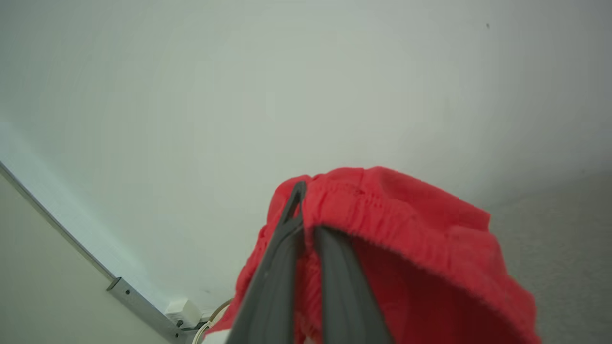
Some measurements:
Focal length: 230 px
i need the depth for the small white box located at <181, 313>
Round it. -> Approximately 63 centimeters.
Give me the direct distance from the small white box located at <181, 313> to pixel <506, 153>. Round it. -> Straight line: 85 centimeters.
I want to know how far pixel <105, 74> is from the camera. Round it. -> 45 centimeters, roughly.
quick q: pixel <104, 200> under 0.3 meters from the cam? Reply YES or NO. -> NO
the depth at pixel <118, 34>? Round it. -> The camera is 41 centimeters from pixel <118, 34>.
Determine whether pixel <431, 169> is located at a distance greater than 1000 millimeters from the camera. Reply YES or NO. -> NO
